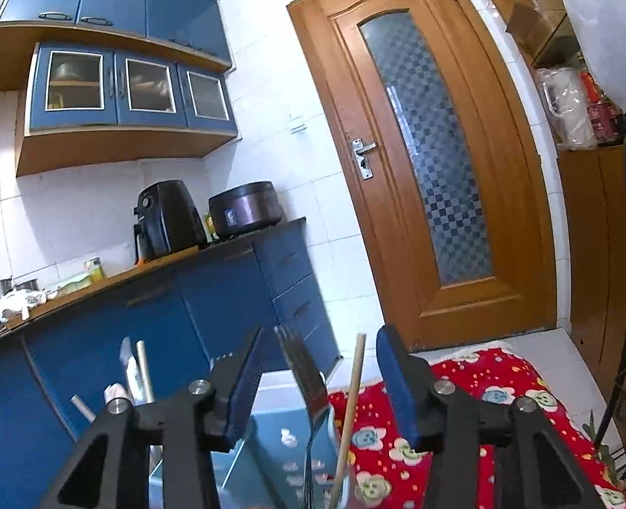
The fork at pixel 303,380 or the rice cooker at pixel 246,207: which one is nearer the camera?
The fork
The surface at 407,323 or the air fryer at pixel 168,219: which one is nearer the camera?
The air fryer at pixel 168,219
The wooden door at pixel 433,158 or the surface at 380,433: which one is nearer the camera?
The surface at 380,433
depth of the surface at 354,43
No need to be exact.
About 107 cm
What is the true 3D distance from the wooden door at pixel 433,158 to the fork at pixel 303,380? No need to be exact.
About 118 cm
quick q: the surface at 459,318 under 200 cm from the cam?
Yes
